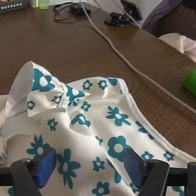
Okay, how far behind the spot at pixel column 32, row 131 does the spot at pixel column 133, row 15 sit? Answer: 327mm
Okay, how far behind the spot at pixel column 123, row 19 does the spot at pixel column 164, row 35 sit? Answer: 186mm
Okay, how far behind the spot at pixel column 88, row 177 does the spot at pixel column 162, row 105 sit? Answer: 127mm
